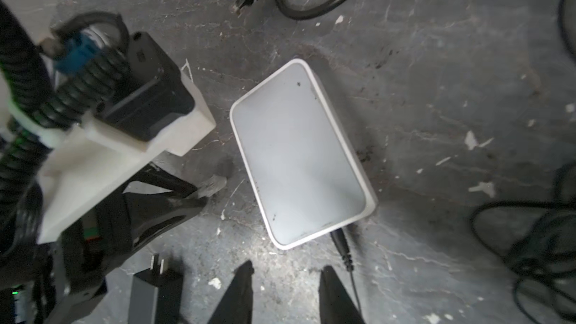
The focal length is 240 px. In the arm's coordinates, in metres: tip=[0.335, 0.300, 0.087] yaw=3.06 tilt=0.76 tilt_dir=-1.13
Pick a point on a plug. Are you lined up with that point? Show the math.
Plug: at (156, 283)
Where the gripper would land if lowered vertically: (329, 239)
Offset right in the picture: about -0.143 m
Offset up in the picture: about -0.041 m
Picture right, in the arm's axes = (cos(yaw), sin(yaw)) = (cos(3.06), sin(3.06)) = (-0.997, 0.082)
Picture up, in the arm's axes = (-sin(yaw), cos(yaw)) = (-0.082, -0.997)
Move = offset right * picture right + offset up * picture up = -0.143 * (-0.997, 0.082) + (-0.041) * (-0.082, -0.997) = (0.146, 0.029) m
Target = tip + move = (0.335, 0.300) + (0.146, 0.029) = (0.481, 0.329) m
Length of the move = sqrt(0.146^2 + 0.029^2) = 0.149 m
Lined up (within 0.02 m)? 0.149 >= 0.02, so no
